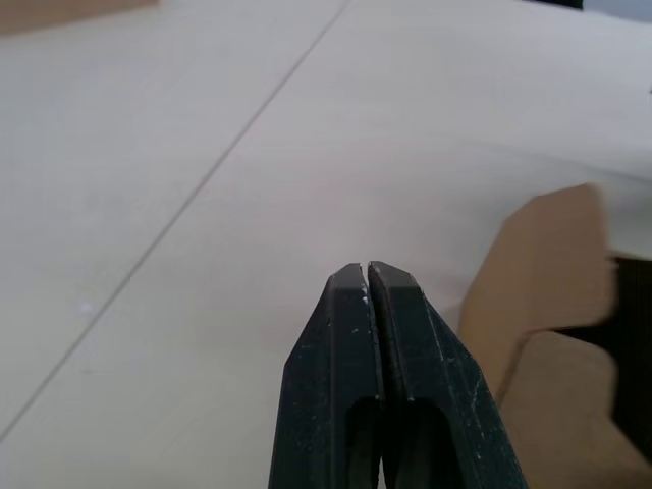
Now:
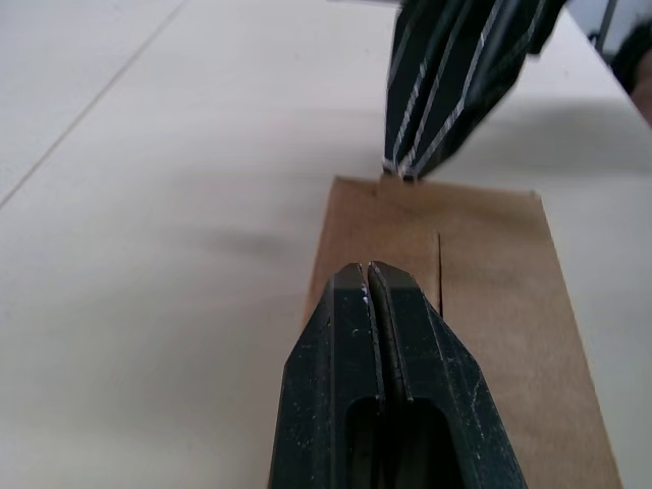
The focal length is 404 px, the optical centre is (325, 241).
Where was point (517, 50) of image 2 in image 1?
moved
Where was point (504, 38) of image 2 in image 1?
out of view
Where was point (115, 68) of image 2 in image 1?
[294, 65]
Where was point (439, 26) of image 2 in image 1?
out of view
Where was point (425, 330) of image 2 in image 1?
on the gripper
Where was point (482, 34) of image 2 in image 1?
out of view
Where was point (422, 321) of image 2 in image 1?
on the gripper
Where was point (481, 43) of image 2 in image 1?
out of view
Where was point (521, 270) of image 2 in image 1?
out of view
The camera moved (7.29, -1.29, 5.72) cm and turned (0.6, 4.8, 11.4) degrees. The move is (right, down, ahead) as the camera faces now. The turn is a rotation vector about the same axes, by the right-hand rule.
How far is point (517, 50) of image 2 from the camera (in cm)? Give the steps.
Same point in image 1: it moved, so can't triangulate
Estimated depth ≈ 9.1 cm
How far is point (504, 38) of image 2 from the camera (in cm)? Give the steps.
Same point in image 1: out of view, so can't triangulate
Estimated depth ≈ 8.9 cm
